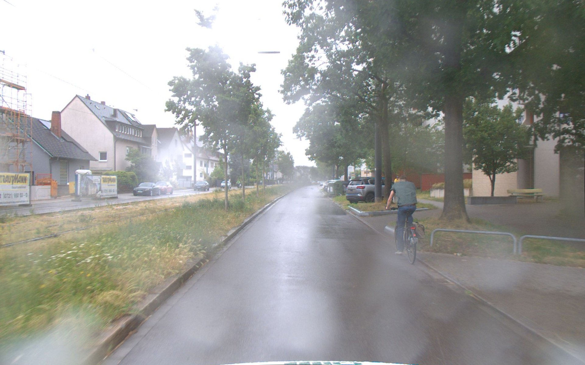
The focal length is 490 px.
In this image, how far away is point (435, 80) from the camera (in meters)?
12.6

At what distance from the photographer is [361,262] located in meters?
9.41

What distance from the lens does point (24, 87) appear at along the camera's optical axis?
41428 mm

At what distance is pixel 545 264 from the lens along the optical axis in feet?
30.0

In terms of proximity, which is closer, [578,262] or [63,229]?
[578,262]

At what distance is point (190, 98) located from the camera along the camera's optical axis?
742 inches

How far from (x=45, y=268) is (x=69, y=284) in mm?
941

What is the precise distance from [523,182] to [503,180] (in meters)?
2.30

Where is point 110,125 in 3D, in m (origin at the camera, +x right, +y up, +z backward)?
(-24.86, 6.83, -65.57)

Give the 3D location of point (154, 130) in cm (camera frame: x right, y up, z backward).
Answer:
(-2278, 746, -7855)

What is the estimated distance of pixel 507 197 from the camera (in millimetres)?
27086

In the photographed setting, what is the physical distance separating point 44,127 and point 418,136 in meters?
39.6

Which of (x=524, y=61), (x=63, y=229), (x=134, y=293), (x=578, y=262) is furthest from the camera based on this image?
(x=63, y=229)

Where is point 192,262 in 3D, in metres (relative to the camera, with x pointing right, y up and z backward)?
(-1.79, -1.35, -8.42)

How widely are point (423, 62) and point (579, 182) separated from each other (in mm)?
8055

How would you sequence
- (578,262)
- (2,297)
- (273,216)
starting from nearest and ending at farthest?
(2,297) → (578,262) → (273,216)

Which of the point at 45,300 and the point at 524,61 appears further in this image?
the point at 524,61

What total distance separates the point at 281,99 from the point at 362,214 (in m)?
7.36

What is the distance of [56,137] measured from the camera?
53805 mm

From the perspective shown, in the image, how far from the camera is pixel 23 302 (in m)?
5.03

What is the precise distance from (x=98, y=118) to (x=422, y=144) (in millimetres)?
41175

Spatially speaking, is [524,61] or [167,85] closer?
[524,61]

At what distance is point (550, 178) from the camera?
97.9 ft
